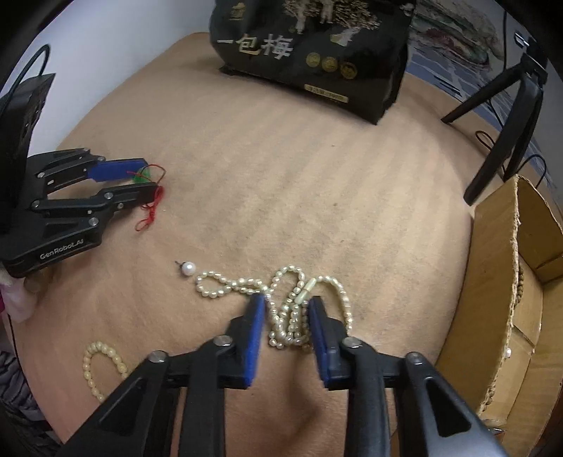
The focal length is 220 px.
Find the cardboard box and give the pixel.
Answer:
[520, 281]

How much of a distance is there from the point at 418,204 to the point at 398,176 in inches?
1.11

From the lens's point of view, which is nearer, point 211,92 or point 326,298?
point 326,298

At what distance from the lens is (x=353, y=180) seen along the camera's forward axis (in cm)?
14.8

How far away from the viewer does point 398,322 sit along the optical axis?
112 millimetres

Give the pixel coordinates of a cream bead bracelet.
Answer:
(102, 362)

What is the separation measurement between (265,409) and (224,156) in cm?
17.9

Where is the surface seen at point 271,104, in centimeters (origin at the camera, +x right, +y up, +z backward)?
(-1.2, 13.9, -18.3)

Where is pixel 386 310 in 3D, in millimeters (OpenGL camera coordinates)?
(62, -40, -115)

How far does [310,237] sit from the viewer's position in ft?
0.436

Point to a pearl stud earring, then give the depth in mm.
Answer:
[188,269], 123 mm

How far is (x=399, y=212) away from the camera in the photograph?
0.454 feet

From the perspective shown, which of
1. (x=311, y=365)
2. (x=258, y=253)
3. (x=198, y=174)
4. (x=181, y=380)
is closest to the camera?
(x=181, y=380)

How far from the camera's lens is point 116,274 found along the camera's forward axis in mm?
126

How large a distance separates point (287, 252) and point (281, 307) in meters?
0.033

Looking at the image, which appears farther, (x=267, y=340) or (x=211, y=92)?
(x=211, y=92)

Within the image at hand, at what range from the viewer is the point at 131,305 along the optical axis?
11.9 centimetres

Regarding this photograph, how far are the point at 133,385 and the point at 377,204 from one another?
0.545 feet

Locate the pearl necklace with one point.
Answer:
[288, 309]

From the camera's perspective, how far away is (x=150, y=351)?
0.108 m

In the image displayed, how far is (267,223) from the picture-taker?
0.137 metres
